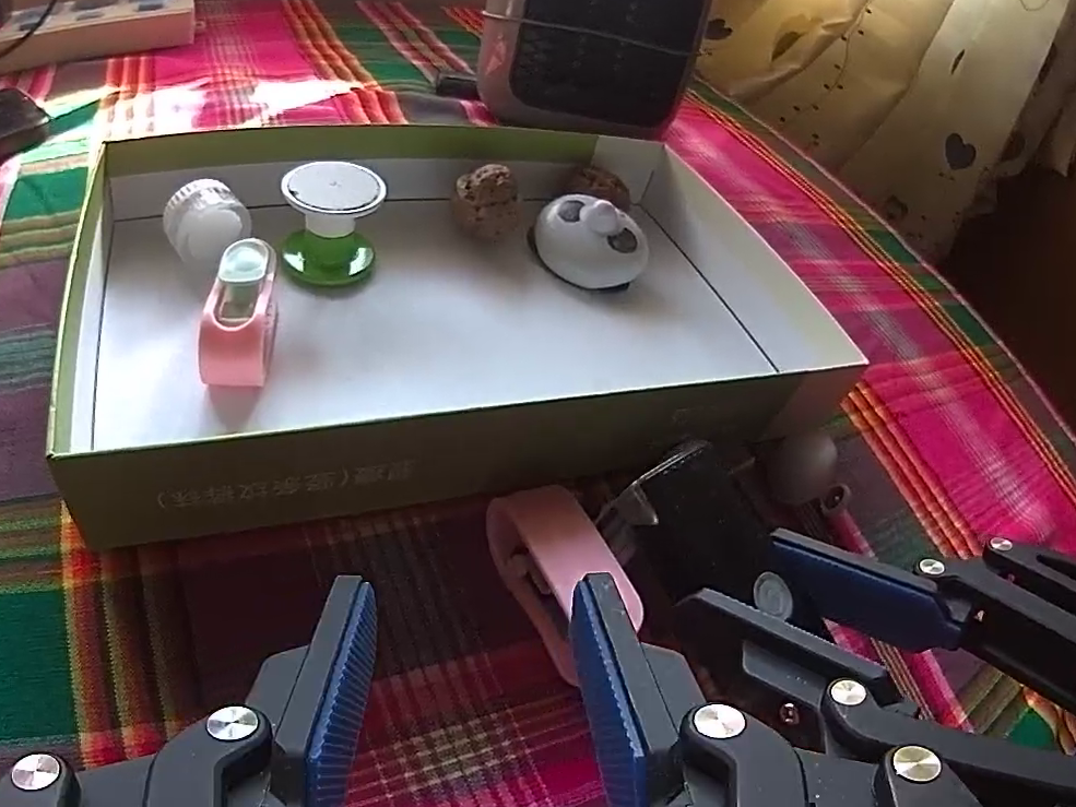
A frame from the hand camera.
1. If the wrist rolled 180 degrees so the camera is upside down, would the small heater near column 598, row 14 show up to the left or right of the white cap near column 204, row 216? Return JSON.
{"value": "left"}
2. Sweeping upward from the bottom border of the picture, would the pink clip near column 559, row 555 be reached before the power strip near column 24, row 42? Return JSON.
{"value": "yes"}
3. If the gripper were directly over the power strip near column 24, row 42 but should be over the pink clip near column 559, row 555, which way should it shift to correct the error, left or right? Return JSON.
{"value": "right"}
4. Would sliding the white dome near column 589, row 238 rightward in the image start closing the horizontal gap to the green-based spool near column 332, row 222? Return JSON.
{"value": "no"}
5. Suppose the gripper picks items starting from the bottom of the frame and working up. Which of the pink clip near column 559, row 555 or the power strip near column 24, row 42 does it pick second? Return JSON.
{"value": "the power strip"}
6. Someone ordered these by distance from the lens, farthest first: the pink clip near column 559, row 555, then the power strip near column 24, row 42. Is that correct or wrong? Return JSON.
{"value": "wrong"}
